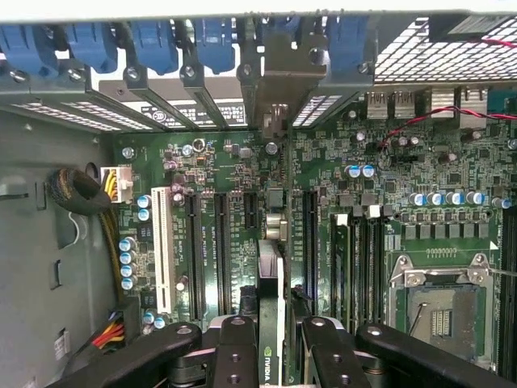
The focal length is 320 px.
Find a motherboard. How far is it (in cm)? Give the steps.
Position in the image: (386, 234)
Opposite edges: (120, 206), (501, 245)
Apparent span = sqrt((501 - 120)**2 + (245 - 206)**2) = 383 px
Real span ~ 27.4 cm
Distance = focal length * real span / apparent span = 320 * 27.4 / 383 = 22.9 cm
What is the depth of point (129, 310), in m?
0.214
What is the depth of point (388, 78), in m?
0.177
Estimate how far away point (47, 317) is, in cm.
16.1
